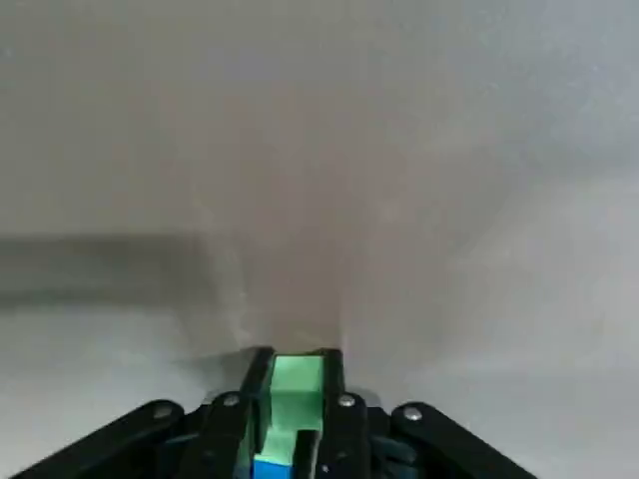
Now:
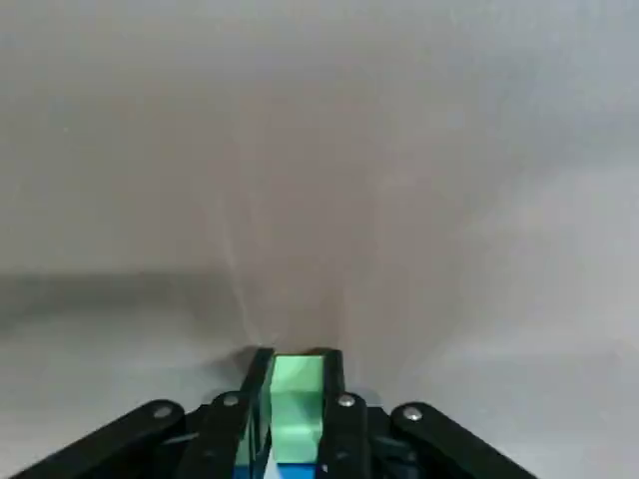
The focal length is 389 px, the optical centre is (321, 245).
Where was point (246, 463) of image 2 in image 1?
on the gripper
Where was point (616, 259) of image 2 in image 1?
[606, 229]
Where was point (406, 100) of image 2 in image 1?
[392, 38]
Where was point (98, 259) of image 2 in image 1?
[49, 205]
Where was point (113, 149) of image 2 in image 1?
[63, 79]
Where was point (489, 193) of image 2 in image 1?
[477, 149]
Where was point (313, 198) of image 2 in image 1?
[284, 146]
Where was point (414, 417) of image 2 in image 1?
on the gripper
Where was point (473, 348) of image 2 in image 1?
[449, 318]
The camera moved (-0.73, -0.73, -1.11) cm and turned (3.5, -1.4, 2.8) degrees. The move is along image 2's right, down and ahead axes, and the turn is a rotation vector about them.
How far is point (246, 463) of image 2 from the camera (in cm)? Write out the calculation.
In image 1: it moves with the camera, so can't triangulate
Depth by eye ≈ 10.5 cm
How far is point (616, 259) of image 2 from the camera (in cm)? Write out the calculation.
In image 1: (606, 229)
Lens distortion: small
Without the rotation = (606, 229) rotated by (-3.5, 1.4, -2.8) degrees = (620, 238)
Shift in y = 238 − 259 = -21 px
Pixels from centre = 238 − 245 = -7 px
Depth = (focal length × move down − pixels from centre × move ahead) / shift = (389 × (-0.73) − (-7) × (-1.11)) / (-21) = (-283.97 − 7.77) / (-21) = -291.74 / (-21) = 13.9 cm
